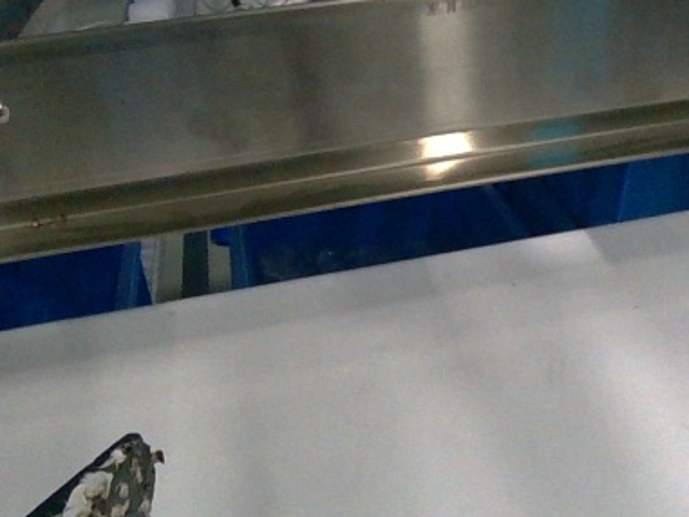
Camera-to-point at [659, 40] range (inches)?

14 inches

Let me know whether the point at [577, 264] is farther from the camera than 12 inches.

yes

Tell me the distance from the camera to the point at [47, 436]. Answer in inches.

15 inches

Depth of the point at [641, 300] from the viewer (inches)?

16 inches

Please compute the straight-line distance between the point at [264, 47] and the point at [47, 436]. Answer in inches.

9 inches

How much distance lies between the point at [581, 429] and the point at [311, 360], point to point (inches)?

6 inches

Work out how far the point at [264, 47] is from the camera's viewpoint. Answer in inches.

12 inches

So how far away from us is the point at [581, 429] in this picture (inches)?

14 inches

